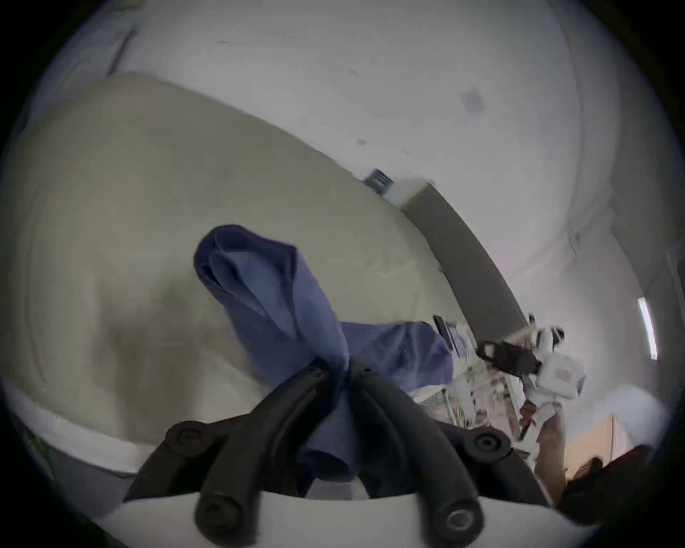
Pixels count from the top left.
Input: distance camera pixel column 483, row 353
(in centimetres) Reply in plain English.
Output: That's 29.4 centimeters.
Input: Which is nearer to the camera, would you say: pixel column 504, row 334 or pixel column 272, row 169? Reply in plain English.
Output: Pixel column 272, row 169 is in front.
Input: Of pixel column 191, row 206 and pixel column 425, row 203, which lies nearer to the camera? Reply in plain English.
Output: Pixel column 191, row 206 is in front.
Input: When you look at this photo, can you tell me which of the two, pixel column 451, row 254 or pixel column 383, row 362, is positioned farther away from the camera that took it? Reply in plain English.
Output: pixel column 451, row 254
